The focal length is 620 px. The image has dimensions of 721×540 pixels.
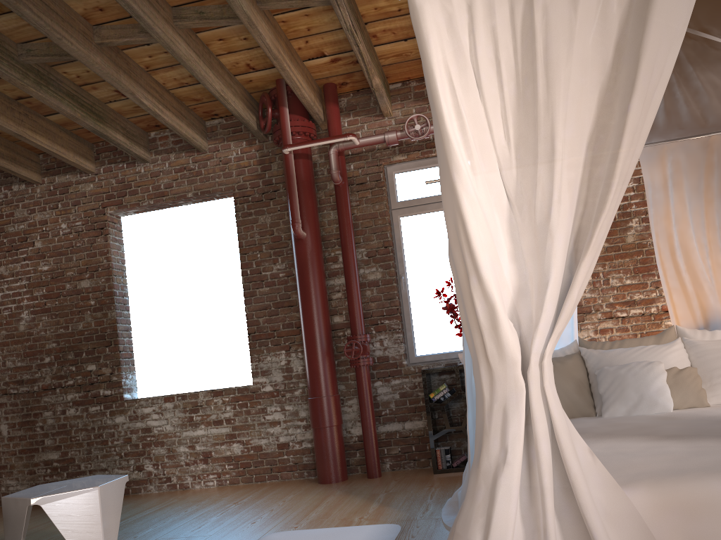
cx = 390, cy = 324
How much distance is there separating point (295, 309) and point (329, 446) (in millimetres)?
1268

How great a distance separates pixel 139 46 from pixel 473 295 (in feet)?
12.9

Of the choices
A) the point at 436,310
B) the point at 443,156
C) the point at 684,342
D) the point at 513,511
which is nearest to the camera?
the point at 513,511

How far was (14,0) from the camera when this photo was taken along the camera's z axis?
138 inches

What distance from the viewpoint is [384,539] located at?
330 centimetres

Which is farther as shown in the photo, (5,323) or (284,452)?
(5,323)

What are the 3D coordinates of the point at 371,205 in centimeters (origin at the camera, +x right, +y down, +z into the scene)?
(-18, -104, 548)

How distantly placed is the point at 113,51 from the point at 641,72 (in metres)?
4.02

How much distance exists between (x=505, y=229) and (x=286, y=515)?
3.01m

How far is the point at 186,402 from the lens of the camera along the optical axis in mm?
5717

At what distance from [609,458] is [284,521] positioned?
2.43 m

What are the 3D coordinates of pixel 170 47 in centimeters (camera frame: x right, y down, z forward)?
(-147, -183, 410)

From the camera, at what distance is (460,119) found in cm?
180

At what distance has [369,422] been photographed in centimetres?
516

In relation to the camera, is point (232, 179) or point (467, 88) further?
point (232, 179)

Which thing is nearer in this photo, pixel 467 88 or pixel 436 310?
pixel 467 88

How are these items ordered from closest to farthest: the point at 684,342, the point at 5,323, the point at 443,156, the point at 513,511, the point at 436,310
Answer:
the point at 513,511 → the point at 443,156 → the point at 684,342 → the point at 436,310 → the point at 5,323

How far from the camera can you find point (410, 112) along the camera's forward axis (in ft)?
17.9

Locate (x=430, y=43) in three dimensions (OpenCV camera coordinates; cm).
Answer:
(11, -81, 180)

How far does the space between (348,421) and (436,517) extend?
1922mm

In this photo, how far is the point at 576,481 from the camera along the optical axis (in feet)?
5.63

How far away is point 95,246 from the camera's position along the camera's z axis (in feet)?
19.5

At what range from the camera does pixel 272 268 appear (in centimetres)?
561
